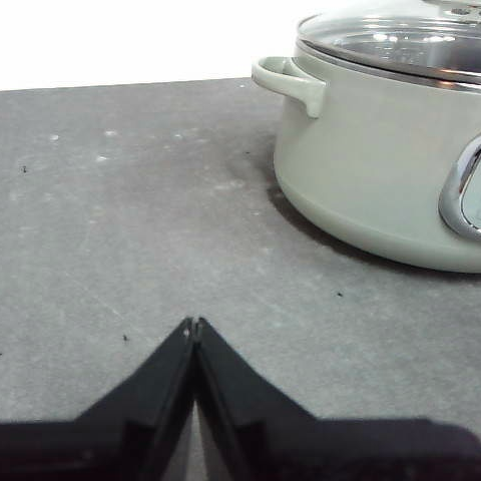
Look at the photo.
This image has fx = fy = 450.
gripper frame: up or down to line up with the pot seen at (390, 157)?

up

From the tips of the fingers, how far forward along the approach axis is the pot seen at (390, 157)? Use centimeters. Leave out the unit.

17.0

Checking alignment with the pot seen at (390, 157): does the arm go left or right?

right

